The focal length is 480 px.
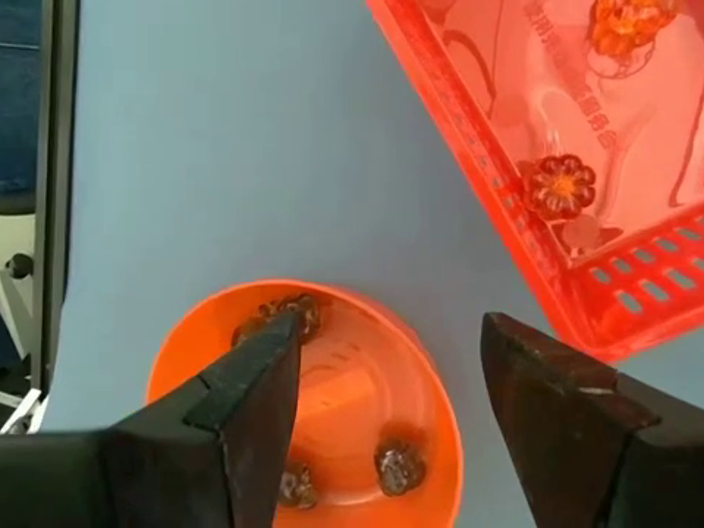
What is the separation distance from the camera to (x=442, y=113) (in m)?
0.13

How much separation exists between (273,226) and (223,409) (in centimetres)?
14.7

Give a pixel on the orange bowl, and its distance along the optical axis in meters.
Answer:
(335, 385), 0.204 meters

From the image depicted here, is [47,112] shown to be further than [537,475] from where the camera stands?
Yes

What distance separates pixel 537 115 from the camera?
172 millimetres

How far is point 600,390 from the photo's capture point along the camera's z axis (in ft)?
0.23

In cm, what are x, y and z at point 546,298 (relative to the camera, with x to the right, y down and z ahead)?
(5.1, 0.9, 12.7)

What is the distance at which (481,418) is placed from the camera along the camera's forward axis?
0.19 meters

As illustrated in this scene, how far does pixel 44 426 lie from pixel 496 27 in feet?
0.95

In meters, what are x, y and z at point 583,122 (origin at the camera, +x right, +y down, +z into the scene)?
(0.081, -0.050, 0.168)

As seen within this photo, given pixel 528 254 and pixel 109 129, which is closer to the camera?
pixel 528 254

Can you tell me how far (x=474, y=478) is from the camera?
194 mm

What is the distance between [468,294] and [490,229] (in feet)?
0.09

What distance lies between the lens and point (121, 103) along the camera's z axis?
0.22 meters

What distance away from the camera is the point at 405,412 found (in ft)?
0.64

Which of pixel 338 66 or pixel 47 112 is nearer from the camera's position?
pixel 338 66

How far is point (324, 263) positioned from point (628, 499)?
5.94 inches

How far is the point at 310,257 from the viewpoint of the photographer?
0.20 meters
